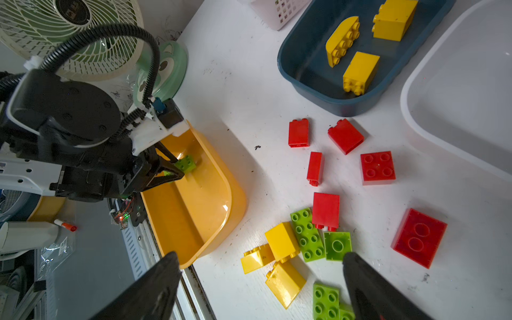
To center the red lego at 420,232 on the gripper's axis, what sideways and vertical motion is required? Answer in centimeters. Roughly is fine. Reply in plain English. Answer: The alignment correction needed for the red lego at 420,232 in the gripper's frame is 18 centimeters to the right and 7 centimeters down.
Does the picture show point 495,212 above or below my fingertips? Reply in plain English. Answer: In the picture, point 495,212 is above the fingertips.
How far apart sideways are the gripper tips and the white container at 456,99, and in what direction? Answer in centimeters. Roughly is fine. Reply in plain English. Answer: The sideways correction needed to align the end effector with the white container at 456,99 is 24 centimeters to the right.
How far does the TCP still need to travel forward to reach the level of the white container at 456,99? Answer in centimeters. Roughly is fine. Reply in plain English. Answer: Measured along the approach axis, the fingertips are short of the white container at 456,99 by 17 centimeters.
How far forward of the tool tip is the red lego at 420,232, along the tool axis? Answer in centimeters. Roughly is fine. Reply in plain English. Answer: The along-axis distance from the fingertips to the red lego at 420,232 works out to 8 centimeters.
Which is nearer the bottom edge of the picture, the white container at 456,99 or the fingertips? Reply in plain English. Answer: The fingertips are nearer the bottom of the picture than the white container at 456,99.
